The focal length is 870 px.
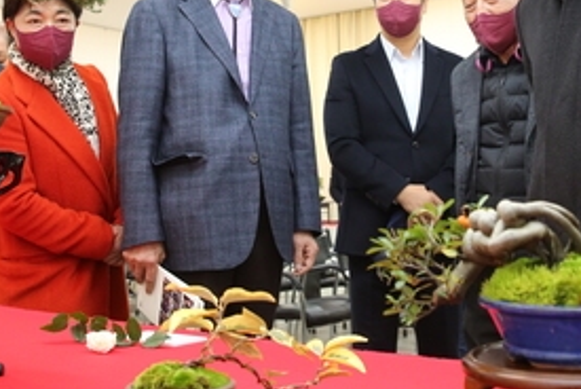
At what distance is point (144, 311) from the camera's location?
199 centimetres

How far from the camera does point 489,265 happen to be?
2.51 feet

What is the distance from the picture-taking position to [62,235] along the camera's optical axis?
2.05m

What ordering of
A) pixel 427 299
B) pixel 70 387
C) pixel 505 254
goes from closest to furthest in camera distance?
1. pixel 505 254
2. pixel 427 299
3. pixel 70 387

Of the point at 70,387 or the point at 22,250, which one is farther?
the point at 22,250

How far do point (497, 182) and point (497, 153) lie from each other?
9 cm

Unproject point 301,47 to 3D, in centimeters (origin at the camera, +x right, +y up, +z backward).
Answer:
(3, 41, -239)

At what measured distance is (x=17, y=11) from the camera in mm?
2180

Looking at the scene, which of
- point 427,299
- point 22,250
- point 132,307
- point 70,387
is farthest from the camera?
point 132,307

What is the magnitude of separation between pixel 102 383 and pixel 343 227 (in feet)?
6.13

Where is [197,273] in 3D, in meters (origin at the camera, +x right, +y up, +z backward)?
(-0.22, -0.19, -2.12)

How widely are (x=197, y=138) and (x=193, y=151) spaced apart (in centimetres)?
3

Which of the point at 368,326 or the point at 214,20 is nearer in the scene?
the point at 214,20

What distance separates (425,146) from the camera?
2.98 m

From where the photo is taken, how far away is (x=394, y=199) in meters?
2.82

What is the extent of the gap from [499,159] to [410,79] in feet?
2.60

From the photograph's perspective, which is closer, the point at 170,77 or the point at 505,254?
the point at 505,254

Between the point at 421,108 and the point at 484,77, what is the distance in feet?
1.71

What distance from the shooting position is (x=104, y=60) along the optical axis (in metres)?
12.0

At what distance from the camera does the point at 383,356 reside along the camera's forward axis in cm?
128

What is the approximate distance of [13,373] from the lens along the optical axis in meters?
1.27

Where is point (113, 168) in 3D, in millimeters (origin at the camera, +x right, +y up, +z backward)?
(-472, 73, -2344)

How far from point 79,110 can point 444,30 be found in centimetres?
887
